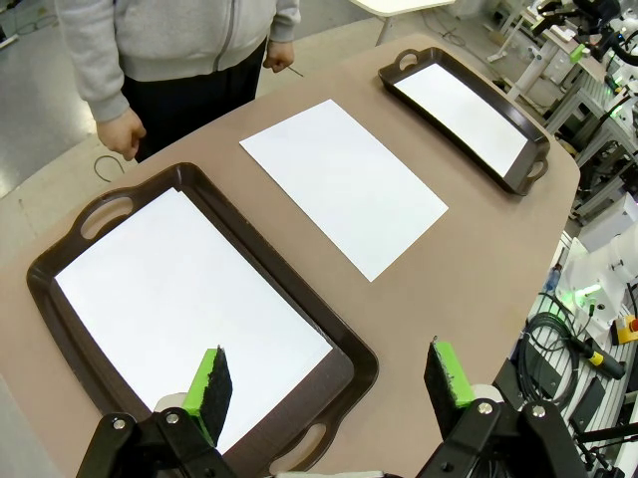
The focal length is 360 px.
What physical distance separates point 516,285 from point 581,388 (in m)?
0.407

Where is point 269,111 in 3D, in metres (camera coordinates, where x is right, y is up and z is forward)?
(-0.082, 0.227, 0.593)

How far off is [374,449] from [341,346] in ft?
0.455

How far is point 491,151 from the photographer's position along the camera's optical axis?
0.683 meters

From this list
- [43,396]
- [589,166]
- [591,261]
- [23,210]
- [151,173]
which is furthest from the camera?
[589,166]

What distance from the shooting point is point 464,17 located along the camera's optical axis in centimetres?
305.0

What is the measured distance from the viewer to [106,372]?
0.351 metres

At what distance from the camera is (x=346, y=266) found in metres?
0.492

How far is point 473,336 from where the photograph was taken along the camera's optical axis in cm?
48.4

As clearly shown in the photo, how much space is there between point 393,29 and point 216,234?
9.002ft

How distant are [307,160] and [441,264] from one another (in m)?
0.263

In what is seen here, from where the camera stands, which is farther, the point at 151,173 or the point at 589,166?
the point at 589,166

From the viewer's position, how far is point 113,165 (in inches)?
57.10

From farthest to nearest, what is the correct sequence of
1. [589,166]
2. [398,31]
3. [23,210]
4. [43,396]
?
[398,31]
[589,166]
[23,210]
[43,396]

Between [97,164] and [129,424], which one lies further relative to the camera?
[97,164]

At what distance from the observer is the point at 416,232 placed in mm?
544

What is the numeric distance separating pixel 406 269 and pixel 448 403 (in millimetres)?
416

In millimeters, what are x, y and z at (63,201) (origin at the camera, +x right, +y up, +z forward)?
(-1126, 179, 1315)

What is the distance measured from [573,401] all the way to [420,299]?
1.770 feet

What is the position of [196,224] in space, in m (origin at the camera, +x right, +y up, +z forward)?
(-0.160, 0.023, 0.462)

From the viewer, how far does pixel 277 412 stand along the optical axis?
380 mm

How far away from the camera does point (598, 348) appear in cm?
66.7

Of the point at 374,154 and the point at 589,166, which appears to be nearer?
the point at 374,154
